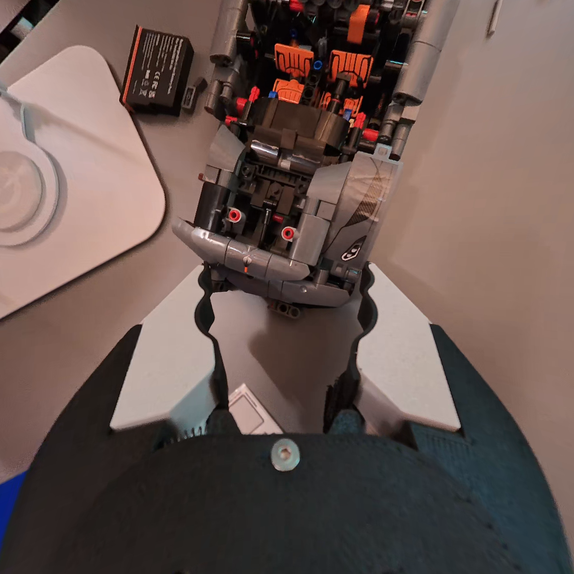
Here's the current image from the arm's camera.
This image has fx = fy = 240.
**Question:** Depth reading at the surface at (500, 410) in cm? Just the number.
**Answer:** 6.1

**Question:** Report the point-to-point distance between the surface at (358, 84) and the surface at (370, 207). Give it in cm. Just the number.
**Answer:** 7.7

**Question:** For this image, determine the depth of the surface at (131, 278). Give it in cm. Just the number.
**Answer:** 18.5

**Question:** Depth of the surface at (567, 270) from the viewer in cm? Just the number.
**Answer:** 14.6

